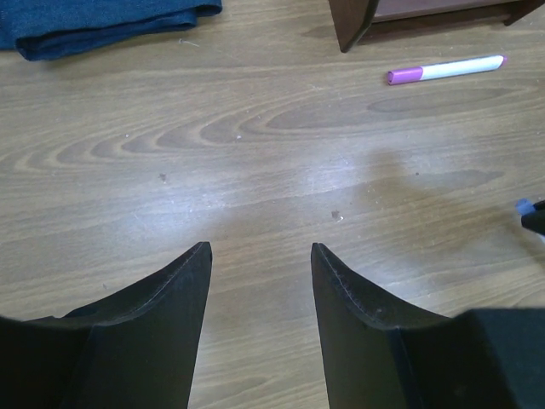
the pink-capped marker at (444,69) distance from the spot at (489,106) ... 0.062 metres.
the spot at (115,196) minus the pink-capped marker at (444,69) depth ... -0.044 metres.
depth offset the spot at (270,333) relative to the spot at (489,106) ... -0.044 metres.
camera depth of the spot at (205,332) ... 0.274 metres.
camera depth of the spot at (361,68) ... 0.305 metres.
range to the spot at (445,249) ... 0.312 metres.
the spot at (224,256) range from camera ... 0.279 metres.
